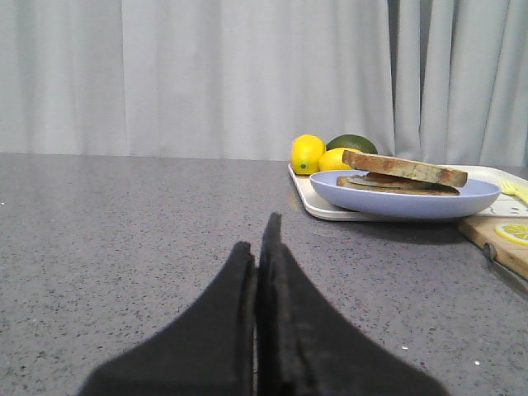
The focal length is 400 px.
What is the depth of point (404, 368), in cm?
6.3
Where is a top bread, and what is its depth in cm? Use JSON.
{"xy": [411, 169], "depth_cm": 46.4}
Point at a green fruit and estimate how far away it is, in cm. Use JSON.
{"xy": [361, 143], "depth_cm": 66.8}
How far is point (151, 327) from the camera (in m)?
0.282
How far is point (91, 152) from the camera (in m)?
0.784
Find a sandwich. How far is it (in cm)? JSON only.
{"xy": [389, 173], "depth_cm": 46.7}
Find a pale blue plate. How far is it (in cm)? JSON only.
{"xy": [472, 198], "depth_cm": 41.0}
